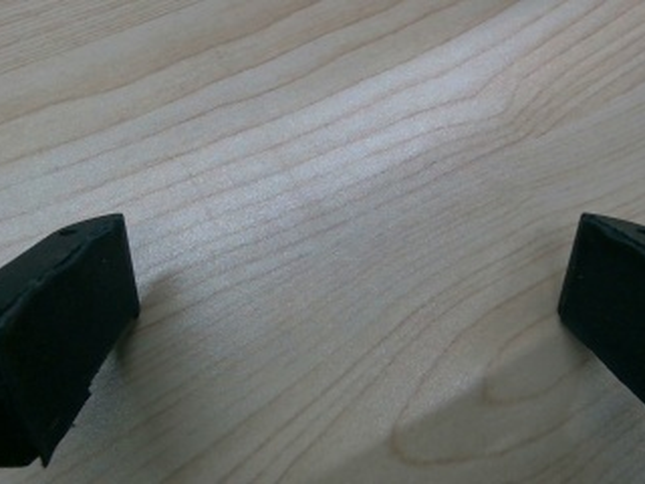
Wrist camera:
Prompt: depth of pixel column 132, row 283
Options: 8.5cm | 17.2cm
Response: 8.5cm

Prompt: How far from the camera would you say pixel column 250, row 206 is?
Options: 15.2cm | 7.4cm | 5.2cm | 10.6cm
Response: 10.6cm

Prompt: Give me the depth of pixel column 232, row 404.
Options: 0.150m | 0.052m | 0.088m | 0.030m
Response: 0.088m

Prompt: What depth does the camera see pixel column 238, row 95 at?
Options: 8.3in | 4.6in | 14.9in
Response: 4.6in

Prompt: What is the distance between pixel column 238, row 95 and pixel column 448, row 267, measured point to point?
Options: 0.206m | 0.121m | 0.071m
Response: 0.071m

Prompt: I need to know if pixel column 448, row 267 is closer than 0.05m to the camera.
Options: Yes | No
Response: No

